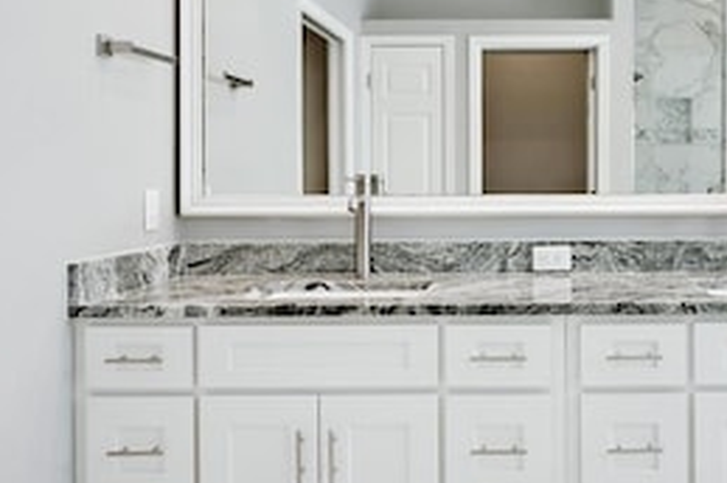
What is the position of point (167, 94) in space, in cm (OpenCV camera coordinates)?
(-51, -40, 267)

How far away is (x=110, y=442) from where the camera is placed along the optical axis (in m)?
2.27

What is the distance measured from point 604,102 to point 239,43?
1038mm

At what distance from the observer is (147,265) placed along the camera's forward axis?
2.54 m

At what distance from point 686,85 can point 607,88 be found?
215 millimetres

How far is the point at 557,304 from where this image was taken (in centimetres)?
207

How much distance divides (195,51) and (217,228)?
496 millimetres

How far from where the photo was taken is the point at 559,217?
8.44ft

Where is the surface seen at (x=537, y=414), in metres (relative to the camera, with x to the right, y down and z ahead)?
(0.39, 0.39, 2.10)

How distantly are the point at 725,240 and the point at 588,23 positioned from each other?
2.33 ft

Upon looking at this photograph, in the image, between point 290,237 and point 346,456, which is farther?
point 290,237

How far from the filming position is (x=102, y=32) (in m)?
2.30

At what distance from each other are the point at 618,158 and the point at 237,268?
3.63 ft

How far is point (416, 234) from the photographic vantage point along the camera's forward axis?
8.77ft

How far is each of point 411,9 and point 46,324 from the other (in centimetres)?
120

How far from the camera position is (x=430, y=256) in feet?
8.69

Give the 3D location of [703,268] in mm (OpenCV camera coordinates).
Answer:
(939, 78, 2492)

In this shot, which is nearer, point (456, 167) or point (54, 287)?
point (54, 287)

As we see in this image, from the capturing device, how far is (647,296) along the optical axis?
6.89 ft

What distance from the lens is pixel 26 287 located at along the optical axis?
6.80 ft

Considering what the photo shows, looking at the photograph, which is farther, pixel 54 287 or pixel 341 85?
pixel 341 85
